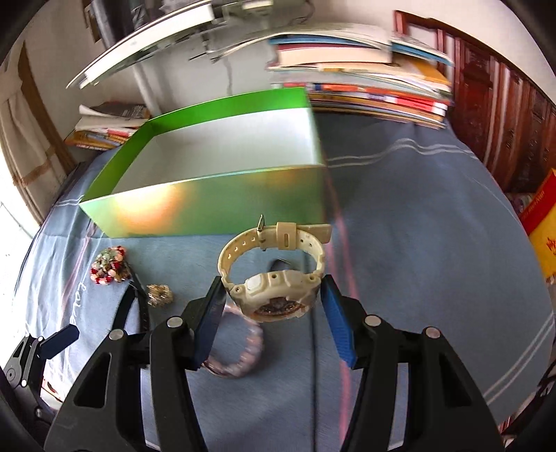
How wide does the white watch near (284,294) measure? Answer: roughly 5.8 centimeters
Range to the green box near (203,168)? Answer: roughly 27.1 centimeters
